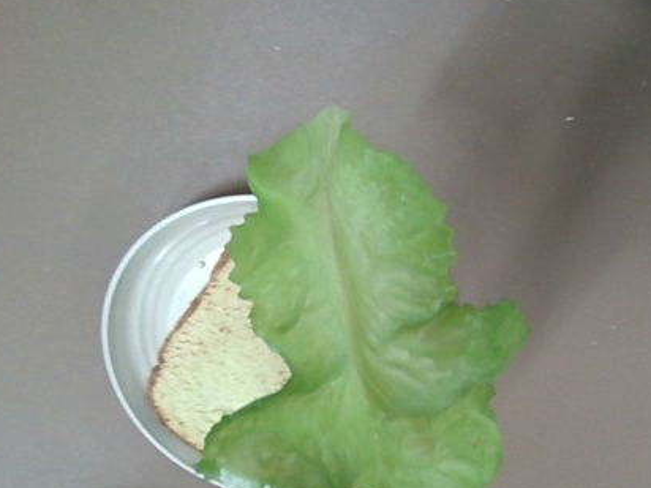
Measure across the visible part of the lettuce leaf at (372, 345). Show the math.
Actual size ≈ 6.4 cm
Endpoints: (250, 321), (503, 371)
Apparent size = √((503 - 250)² + (371 - 321)²) = 258 px
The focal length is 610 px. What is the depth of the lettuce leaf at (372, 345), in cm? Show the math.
Distance from the camera = focal length × actual size / apparent size = 610 × 6.4 / 258 = 15.1 cm
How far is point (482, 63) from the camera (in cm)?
30.2
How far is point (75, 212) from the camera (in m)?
0.35
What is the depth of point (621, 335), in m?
0.36
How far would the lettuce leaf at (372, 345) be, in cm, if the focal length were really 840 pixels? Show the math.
Distance from the camera = focal length × actual size / apparent size = 840 × 6.4 / 258 = 20.8 cm
